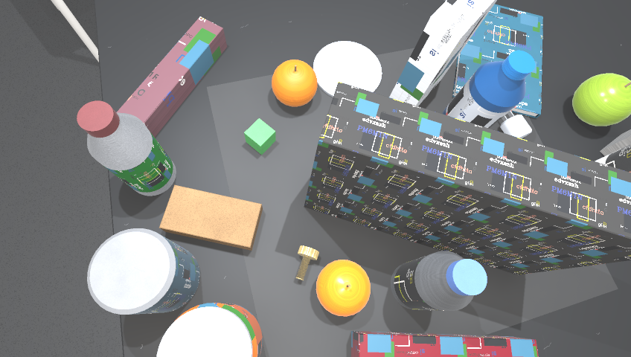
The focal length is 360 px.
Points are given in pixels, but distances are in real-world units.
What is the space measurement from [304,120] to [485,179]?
280mm

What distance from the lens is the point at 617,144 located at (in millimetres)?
499

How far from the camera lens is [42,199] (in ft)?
4.411

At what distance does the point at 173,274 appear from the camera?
1.047 ft

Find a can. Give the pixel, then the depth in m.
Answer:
[142,274], 0.314 m

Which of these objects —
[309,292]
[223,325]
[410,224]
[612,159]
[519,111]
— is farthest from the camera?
[519,111]

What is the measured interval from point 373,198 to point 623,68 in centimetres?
53.0

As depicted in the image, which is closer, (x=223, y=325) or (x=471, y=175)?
(x=471, y=175)

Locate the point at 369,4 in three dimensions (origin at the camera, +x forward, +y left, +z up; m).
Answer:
(0.579, -0.086, 0.278)

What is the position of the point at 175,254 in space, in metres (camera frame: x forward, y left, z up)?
(0.331, 0.128, -0.070)

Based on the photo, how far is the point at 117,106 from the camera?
0.483 metres

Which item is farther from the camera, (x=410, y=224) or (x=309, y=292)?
(x=309, y=292)

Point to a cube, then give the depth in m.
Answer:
[260,136], 0.456 m

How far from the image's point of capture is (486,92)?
0.420 meters

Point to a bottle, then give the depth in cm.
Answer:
(492, 90), 41.6 cm

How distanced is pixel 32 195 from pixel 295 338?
1.399m

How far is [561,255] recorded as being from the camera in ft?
1.130

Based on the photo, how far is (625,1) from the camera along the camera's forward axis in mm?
632

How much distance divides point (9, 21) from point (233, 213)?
6.062ft

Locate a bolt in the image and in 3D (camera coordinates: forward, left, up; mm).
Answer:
(306, 259), at (422, 11, -95)

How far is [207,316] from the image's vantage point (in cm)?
30.3
